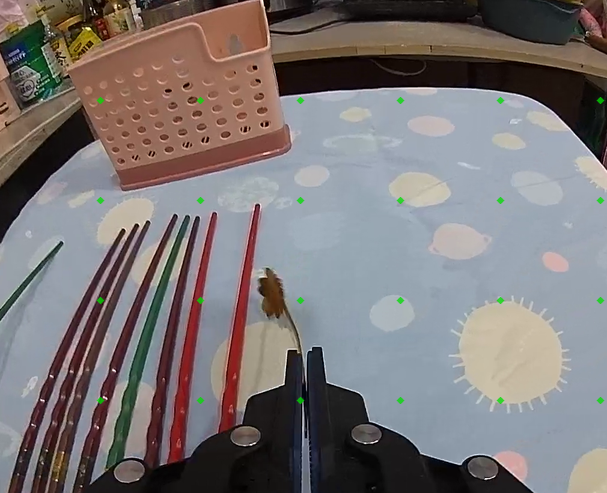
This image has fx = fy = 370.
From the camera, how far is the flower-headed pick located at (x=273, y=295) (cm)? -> 21.2 cm
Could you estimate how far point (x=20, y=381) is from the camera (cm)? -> 20.1 cm
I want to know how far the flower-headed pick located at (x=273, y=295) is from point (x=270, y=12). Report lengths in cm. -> 77.6 cm
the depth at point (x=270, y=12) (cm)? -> 73.6 cm
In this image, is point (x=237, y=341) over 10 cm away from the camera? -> yes
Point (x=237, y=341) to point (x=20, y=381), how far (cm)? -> 17.6 cm
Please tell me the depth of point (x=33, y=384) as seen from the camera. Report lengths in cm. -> 19.8 cm
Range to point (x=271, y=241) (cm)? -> 26.0 cm
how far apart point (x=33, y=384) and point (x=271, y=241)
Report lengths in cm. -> 20.4 cm
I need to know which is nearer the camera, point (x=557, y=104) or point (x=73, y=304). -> point (x=73, y=304)
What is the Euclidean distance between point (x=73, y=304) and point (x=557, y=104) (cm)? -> 86.7 cm
